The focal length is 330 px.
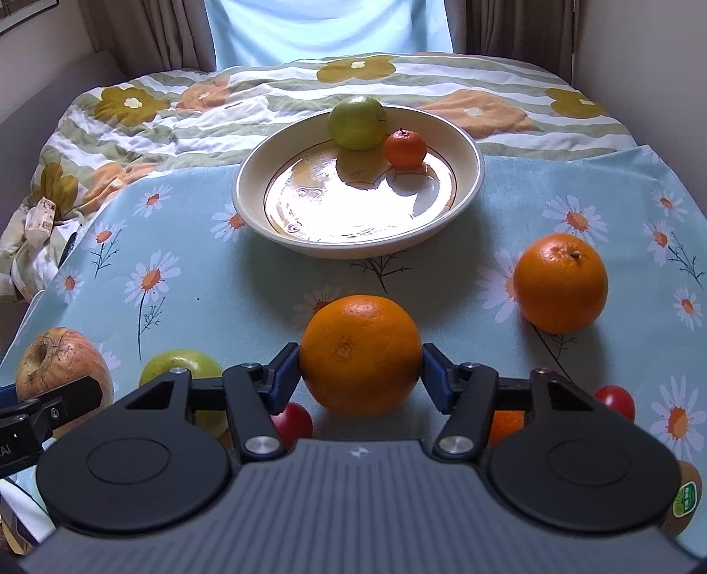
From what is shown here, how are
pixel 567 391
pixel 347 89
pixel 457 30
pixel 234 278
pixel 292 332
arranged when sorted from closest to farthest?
pixel 567 391
pixel 292 332
pixel 234 278
pixel 347 89
pixel 457 30

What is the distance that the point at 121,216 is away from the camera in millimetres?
316

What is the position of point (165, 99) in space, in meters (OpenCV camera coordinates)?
(-0.786, -0.710, 1.035)

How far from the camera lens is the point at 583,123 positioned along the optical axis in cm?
63.6

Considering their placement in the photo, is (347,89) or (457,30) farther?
(457,30)

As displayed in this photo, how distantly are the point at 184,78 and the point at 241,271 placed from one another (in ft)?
4.753

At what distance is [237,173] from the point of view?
0.260m

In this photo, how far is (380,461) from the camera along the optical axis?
53mm

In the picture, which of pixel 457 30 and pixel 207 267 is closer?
pixel 207 267

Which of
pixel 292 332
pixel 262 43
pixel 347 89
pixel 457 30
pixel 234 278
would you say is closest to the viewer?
pixel 292 332

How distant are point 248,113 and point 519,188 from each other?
0.857m

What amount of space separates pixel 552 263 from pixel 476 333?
0.062 m

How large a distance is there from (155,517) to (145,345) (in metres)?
0.217

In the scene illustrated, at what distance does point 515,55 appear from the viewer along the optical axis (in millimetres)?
1068

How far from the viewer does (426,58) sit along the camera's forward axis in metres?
0.955

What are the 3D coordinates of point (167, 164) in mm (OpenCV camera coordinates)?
(-538, -309, 782)

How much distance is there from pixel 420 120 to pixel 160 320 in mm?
290

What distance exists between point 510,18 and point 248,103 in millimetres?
1117

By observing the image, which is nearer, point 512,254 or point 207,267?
point 512,254

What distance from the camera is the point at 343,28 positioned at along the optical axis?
1.204 metres

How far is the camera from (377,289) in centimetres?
21.5

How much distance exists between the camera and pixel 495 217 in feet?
0.798

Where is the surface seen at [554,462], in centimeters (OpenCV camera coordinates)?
(3.7, 3.6, 4.6)
